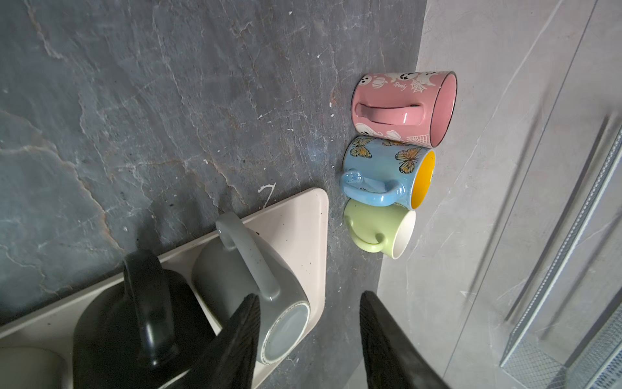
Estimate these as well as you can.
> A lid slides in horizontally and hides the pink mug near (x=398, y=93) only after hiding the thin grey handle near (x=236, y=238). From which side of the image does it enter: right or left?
left
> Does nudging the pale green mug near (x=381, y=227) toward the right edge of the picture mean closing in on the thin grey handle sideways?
no
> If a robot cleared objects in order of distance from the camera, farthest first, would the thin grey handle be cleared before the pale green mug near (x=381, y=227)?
no
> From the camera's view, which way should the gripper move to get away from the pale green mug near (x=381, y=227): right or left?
left
